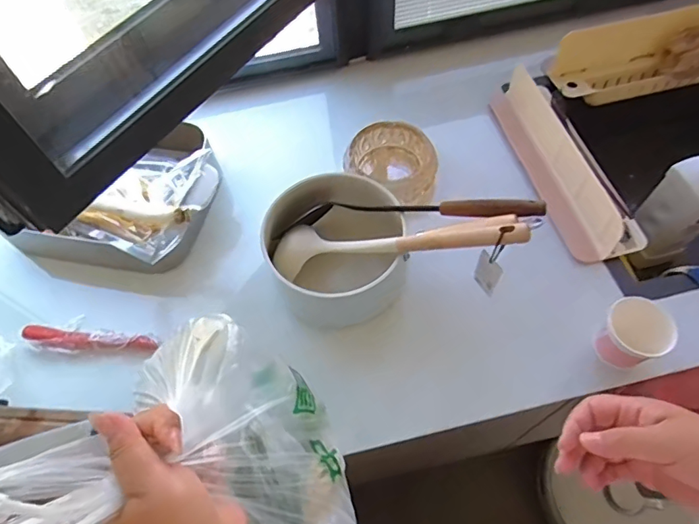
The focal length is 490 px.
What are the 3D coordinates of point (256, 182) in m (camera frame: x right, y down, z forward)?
(-0.231, -0.199, 1.201)

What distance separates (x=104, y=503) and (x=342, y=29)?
2.661 feet

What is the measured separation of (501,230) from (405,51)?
1.864 ft

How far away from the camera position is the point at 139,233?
66.3cm

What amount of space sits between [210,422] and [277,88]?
0.795 meters

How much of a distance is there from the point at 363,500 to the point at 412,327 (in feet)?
2.843

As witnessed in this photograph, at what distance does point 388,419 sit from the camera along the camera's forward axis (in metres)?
0.649

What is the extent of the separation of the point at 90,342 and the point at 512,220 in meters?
0.576

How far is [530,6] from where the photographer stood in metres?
0.963

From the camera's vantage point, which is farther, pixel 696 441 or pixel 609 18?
pixel 609 18

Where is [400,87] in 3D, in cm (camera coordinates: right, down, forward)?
(10.9, -37.5, 104.0)

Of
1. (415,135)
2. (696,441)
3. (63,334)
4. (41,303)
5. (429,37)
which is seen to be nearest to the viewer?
(696,441)

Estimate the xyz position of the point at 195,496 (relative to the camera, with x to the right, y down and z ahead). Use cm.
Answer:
(-9.4, 14.2, 30.2)

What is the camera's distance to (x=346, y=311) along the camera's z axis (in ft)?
2.226

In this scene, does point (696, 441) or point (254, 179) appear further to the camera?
point (254, 179)

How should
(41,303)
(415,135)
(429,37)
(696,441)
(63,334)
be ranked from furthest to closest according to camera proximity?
1. (41,303)
2. (429,37)
3. (415,135)
4. (63,334)
5. (696,441)

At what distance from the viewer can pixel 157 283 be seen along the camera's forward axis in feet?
2.705

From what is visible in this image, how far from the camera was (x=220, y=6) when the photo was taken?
757 millimetres

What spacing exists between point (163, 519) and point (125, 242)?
45.9cm

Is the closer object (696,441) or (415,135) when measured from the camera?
(696,441)

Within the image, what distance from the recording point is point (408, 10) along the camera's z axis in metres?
0.879

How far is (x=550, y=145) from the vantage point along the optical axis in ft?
2.535

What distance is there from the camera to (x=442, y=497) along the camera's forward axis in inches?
53.66
